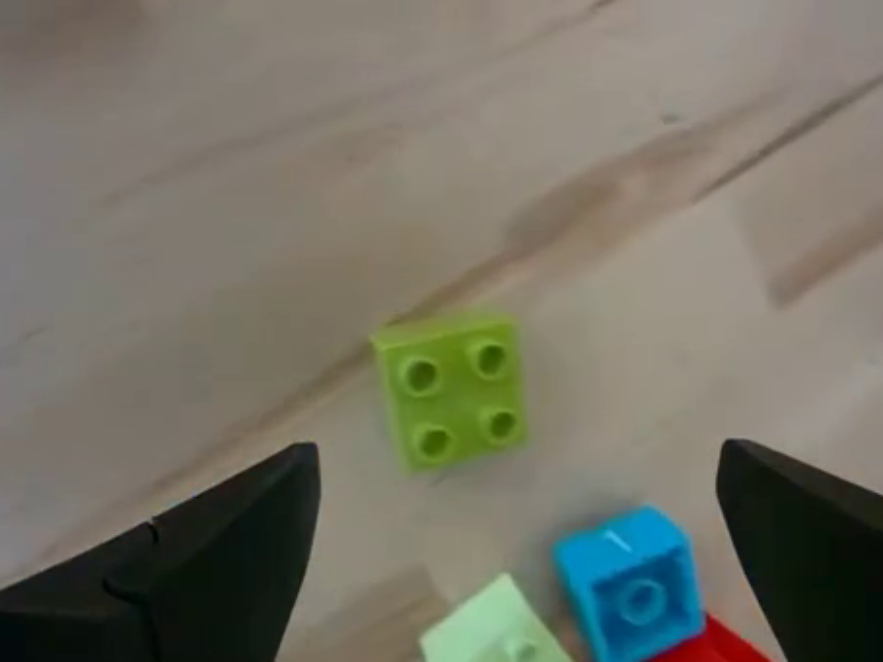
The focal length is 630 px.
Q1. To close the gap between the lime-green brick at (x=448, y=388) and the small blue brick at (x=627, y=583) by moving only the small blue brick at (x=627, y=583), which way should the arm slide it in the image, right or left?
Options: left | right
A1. left

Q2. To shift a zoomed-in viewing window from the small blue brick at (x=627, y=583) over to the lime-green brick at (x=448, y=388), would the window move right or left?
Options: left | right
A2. left

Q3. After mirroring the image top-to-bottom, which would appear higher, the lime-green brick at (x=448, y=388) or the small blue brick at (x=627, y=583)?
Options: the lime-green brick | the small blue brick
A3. the small blue brick

